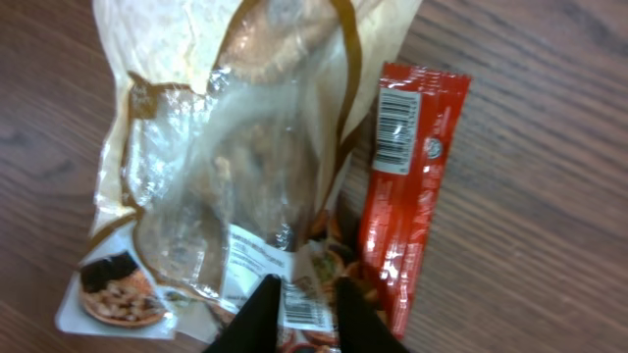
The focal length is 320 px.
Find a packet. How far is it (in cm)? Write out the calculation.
Pixel: (422, 92)
Endpoints: (372, 281), (428, 69)
Size in the image = sqrt((428 - 372)^2 + (281 - 69)^2) = 219 px
Actual size: about 8.9 cm
Depth = focal length * actual size / size in the image = 320 * 8.9 / 219 = 13.0 cm
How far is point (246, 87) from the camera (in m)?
0.123
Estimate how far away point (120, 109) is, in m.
0.148
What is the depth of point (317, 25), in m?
0.112
